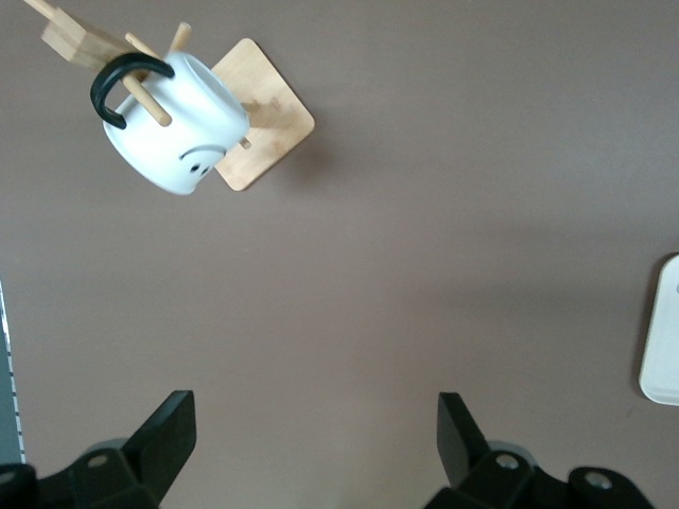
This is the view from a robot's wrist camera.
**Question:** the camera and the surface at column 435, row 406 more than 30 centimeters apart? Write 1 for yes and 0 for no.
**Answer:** 1

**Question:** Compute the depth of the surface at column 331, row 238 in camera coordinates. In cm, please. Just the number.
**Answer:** 62.0

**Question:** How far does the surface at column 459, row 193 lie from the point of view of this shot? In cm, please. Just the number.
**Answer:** 58.4

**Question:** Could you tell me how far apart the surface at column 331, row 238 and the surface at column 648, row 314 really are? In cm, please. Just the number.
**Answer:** 46.6

